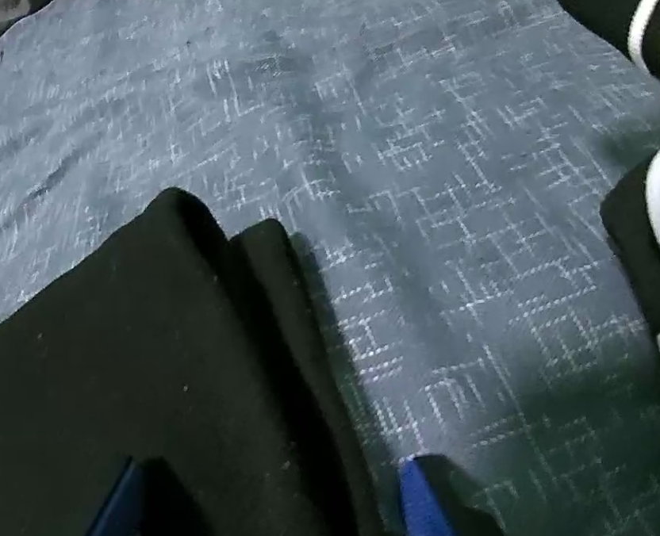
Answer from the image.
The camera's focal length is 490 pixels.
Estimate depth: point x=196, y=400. 5 in
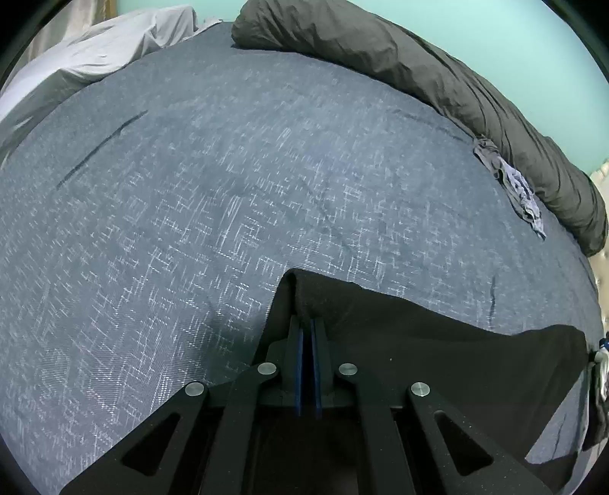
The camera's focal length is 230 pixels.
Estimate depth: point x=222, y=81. 12 in
